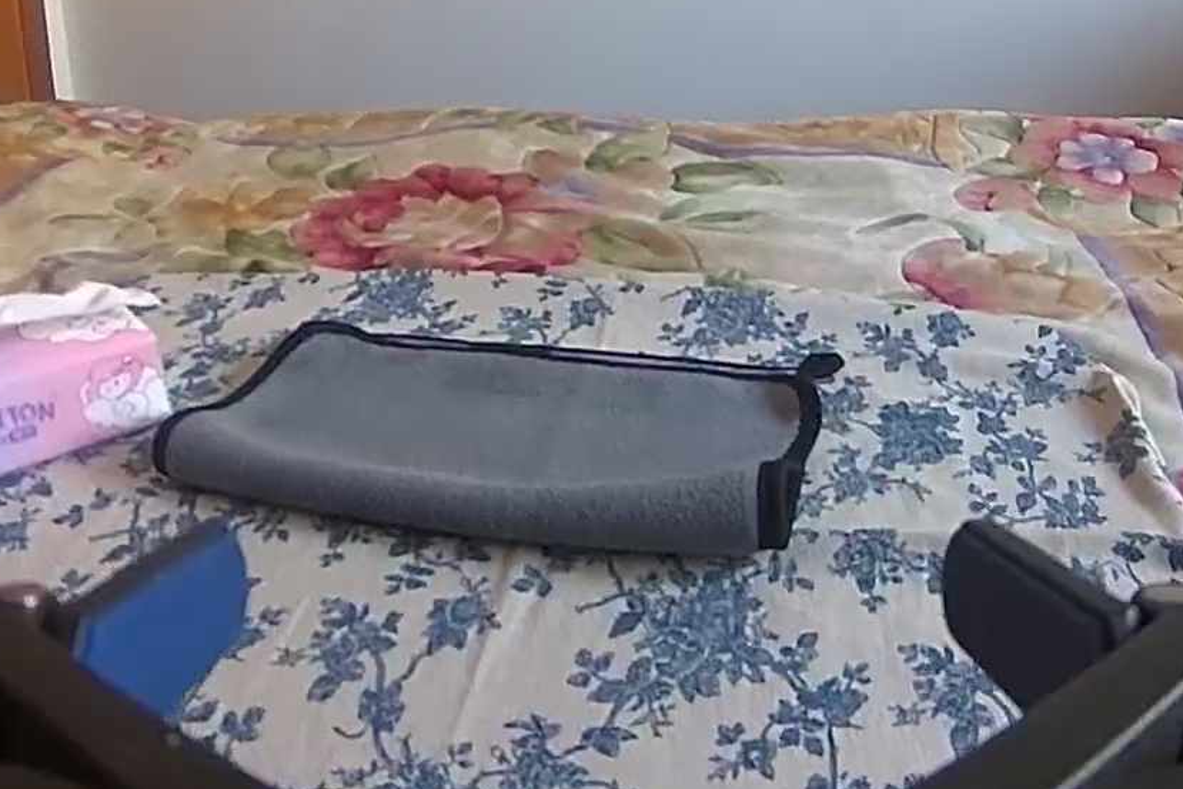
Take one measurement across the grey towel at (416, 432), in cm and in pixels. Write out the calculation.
Actual size ~ 29.8 cm
Edge pixels: (175, 416), (804, 458)
Size in pixels = sqrt((804 - 175)**2 + (458 - 416)**2) = 630 px
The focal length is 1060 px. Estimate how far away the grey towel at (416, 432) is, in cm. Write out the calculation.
Depth = focal length * actual size / size in pixels = 1060 * 29.8 / 630 = 50.1 cm
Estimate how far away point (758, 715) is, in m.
0.338
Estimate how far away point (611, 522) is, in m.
0.421
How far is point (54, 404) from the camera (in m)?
0.479
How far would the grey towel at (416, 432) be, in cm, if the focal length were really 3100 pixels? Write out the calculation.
Depth = focal length * actual size / size in pixels = 3100 * 29.8 / 630 = 146.6 cm
